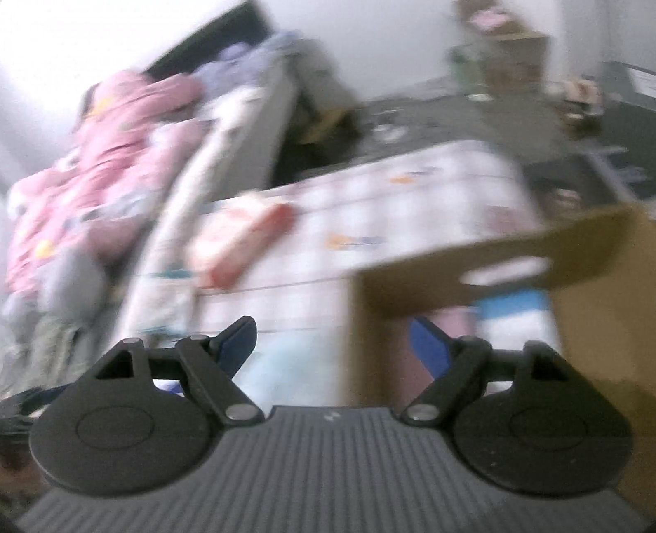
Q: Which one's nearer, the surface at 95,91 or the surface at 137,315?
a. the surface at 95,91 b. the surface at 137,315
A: b
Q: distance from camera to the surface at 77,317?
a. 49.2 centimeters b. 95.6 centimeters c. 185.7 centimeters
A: a
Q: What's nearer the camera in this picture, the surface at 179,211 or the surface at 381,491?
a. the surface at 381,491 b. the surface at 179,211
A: a
